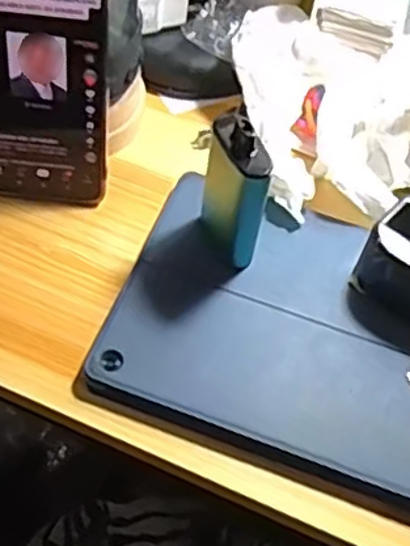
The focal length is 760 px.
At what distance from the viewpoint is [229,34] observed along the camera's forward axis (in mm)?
511

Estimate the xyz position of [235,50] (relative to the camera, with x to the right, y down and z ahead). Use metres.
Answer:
(0.020, -0.148, 0.503)

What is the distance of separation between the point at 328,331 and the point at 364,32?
0.226m

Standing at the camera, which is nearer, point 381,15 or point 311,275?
point 311,275

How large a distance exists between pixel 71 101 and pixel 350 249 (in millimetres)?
188

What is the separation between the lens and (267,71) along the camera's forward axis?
0.509 metres

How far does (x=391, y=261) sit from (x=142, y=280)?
0.140m

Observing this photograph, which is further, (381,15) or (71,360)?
(381,15)

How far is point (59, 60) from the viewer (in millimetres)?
417

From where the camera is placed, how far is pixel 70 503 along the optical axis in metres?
0.614

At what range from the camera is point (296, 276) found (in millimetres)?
453

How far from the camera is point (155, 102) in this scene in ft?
1.758

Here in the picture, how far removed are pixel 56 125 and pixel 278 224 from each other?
147 millimetres

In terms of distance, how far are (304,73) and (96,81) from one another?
158mm

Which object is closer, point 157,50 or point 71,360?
point 71,360

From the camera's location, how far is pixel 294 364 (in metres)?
0.420

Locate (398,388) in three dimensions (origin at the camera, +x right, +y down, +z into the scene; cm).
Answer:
(10.5, 6.2, 41.6)

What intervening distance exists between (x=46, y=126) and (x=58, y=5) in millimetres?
75

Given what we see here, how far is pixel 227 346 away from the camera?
16.67 inches

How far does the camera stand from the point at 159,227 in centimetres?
47.0

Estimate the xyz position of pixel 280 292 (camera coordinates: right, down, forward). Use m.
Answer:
(0.044, 0.011, 0.446)
